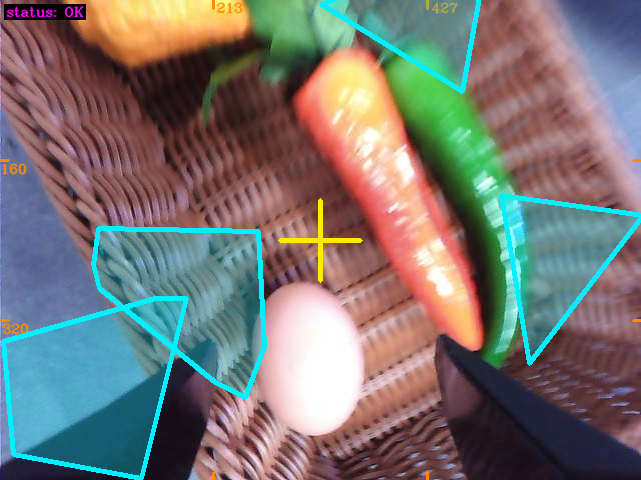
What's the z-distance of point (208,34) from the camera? Around 7.1 inches
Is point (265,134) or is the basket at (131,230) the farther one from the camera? Point (265,134)
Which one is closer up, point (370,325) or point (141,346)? Point (141,346)
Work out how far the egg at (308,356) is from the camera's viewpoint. Around 6.7 inches
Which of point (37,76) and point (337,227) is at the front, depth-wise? Point (37,76)
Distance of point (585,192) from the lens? Around 7.5 inches
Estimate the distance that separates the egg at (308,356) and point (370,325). Around 2.1 inches
